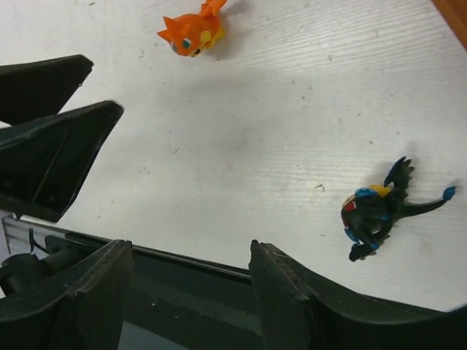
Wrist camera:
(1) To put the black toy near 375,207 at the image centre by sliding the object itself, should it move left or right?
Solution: left
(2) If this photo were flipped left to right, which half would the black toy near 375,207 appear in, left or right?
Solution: left
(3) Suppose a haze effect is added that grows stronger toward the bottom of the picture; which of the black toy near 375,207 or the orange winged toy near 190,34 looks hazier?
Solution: the black toy
